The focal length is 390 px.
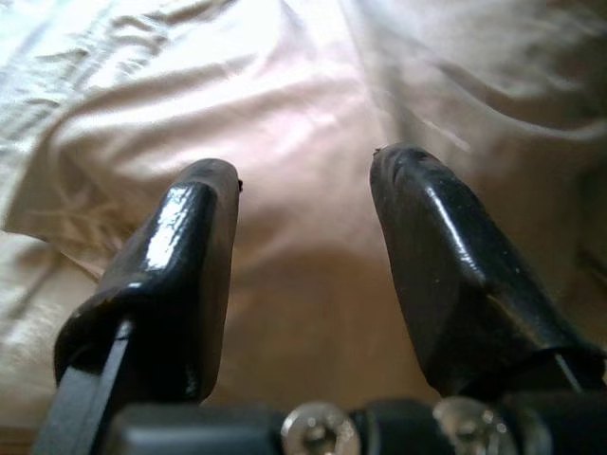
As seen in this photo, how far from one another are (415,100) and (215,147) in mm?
119

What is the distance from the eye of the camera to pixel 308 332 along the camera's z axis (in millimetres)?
177

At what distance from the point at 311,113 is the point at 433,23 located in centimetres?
10.2

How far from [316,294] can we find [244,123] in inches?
4.90

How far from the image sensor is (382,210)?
0.306 feet

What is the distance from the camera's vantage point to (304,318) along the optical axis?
0.176 meters

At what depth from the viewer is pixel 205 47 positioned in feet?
1.146

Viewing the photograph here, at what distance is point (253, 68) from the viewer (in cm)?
28.5

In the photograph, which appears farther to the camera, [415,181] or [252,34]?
[252,34]

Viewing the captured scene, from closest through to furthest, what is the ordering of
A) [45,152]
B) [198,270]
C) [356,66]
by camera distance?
[198,270] → [356,66] → [45,152]

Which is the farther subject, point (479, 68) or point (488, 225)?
point (479, 68)

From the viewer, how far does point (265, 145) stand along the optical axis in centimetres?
21.7

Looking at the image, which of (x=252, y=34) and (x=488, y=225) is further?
(x=252, y=34)

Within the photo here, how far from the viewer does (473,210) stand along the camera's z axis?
64 mm

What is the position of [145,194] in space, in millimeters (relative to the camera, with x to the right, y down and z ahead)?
(-103, -21, 255)

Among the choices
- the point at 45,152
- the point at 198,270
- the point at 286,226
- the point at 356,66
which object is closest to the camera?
the point at 198,270

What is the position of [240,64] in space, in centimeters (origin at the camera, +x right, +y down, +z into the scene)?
(-4.6, -12.6, 29.7)

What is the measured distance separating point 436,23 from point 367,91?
0.078 meters

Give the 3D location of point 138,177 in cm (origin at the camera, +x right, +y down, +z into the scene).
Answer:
(-10.8, -3.2, 25.7)

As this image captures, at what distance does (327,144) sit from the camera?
19.7 centimetres

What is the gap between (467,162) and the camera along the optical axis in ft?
0.563

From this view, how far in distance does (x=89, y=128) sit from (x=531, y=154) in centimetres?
29.8
